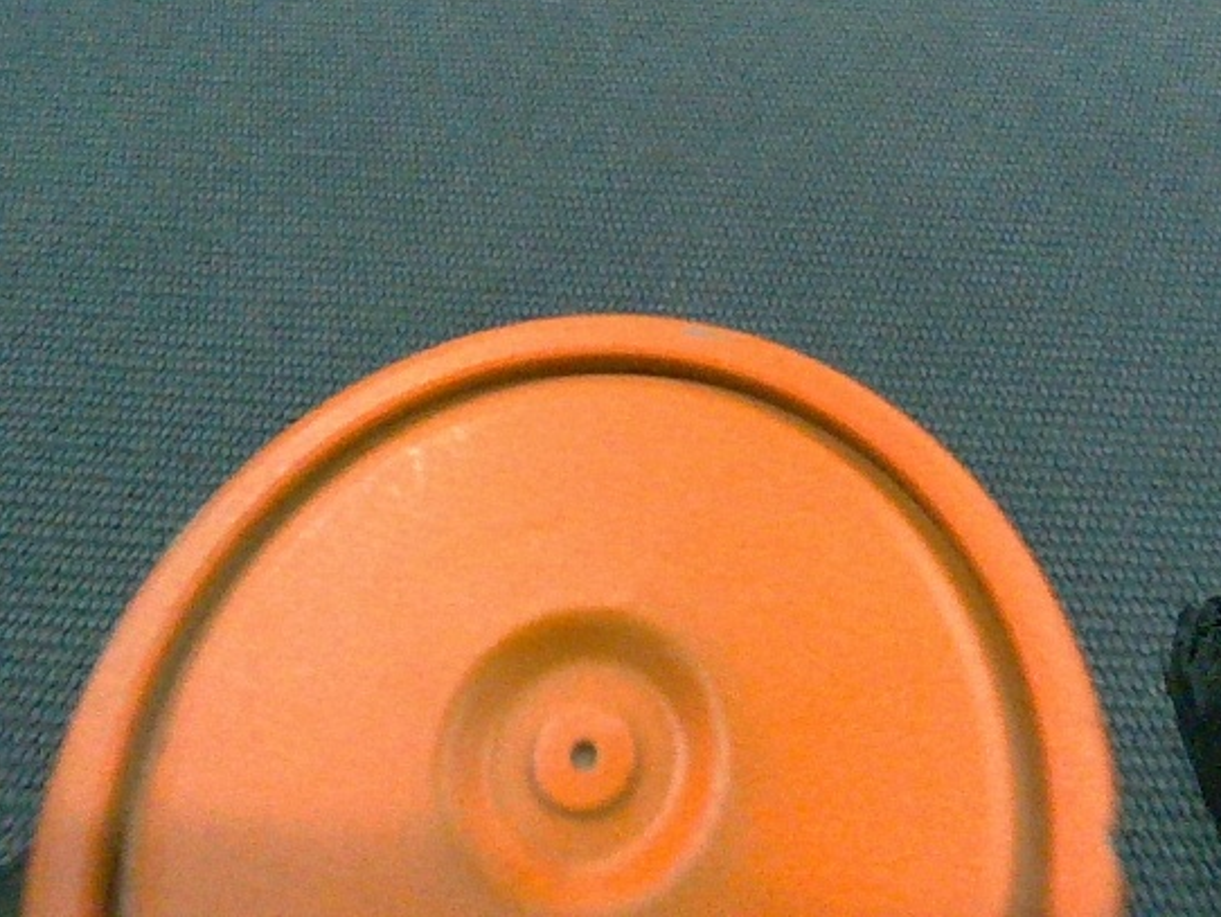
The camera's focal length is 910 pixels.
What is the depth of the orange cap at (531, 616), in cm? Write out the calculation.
Real size ≈ 7.0 cm
Edge pixels: (127, 616), (1062, 616)
Size in the image = 1062 − 127 = 935 px
Distance = focal length × real size ÷ size in the image = 910 × 7.0 ÷ 935 = 6.8 cm
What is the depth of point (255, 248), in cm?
15.5
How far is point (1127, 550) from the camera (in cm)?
12.5
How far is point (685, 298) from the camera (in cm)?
14.7
